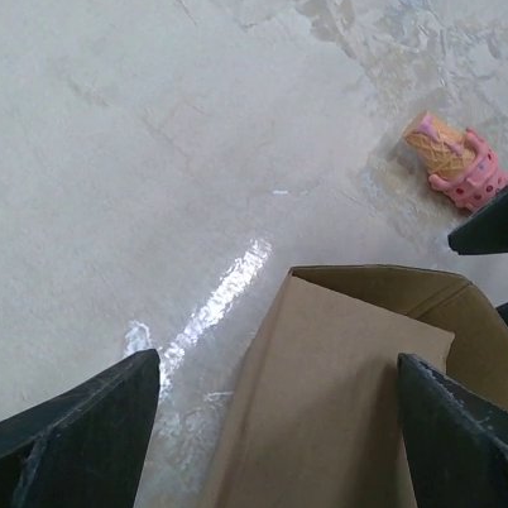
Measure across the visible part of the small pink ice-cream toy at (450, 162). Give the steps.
Physical span ≈ 3.7 cm
Endpoints: (430, 183), (477, 135)
Span in pixels = √((477 − 430)² + (183 − 135)²) = 67 px
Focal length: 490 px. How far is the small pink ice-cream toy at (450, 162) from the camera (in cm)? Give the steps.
Depth = focal length × physical span ÷ span in pixels = 490 × 3.7 ÷ 67 = 27.1 cm
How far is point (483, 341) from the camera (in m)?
0.173
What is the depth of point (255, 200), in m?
0.273
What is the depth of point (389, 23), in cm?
34.8
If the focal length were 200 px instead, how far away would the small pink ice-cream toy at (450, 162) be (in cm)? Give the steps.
Depth = focal length × physical span ÷ span in pixels = 200 × 3.7 ÷ 67 = 11.0 cm
